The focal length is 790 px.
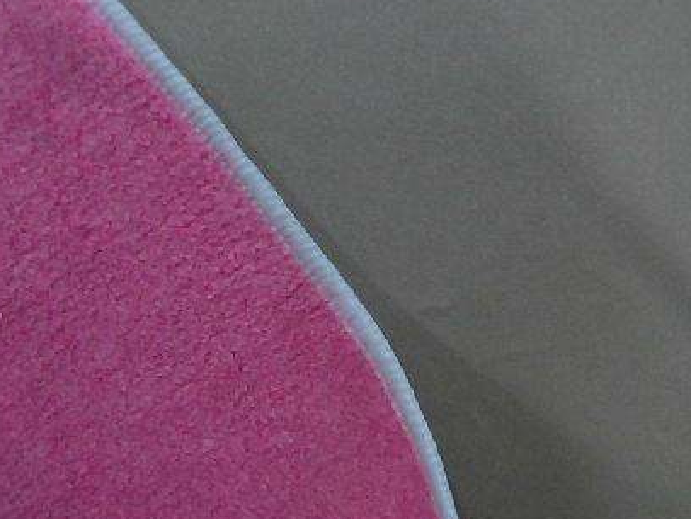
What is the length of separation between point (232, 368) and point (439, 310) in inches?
2.09

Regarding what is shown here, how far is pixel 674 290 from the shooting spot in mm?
182

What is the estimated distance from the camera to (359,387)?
0.191 meters

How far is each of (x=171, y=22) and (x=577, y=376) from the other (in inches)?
5.20

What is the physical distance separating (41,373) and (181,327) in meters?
0.038

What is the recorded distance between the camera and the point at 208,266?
196mm

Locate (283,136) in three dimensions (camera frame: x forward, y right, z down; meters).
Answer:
(0.196, -0.015, -0.030)

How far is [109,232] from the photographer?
0.655ft

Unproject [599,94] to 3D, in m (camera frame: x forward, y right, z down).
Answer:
(0.185, 0.060, -0.039)

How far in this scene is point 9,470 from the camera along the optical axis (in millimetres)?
203

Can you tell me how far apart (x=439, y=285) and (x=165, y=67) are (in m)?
0.086

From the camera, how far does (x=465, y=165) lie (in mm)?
190

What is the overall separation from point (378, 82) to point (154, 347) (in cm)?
8.6

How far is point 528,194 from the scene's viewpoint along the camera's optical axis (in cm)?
18.7

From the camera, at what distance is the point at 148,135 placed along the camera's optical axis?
19.9 cm

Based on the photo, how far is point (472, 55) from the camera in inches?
7.47

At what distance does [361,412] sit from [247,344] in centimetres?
3.3

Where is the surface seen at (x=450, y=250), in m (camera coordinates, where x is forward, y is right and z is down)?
(0.190, 0.025, -0.002)
